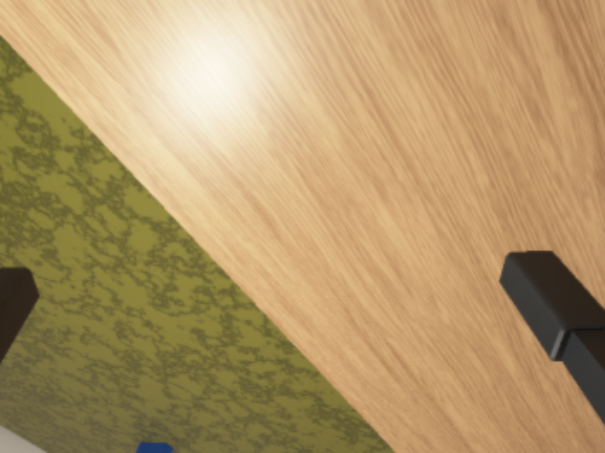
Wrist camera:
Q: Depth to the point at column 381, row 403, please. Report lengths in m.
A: 0.76 m
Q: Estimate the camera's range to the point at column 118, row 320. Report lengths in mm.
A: 2119 mm
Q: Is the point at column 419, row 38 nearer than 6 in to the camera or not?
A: no
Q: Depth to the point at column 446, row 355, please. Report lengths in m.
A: 0.63 m
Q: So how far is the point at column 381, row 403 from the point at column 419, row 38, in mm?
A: 568 mm
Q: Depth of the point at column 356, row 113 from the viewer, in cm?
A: 42 cm
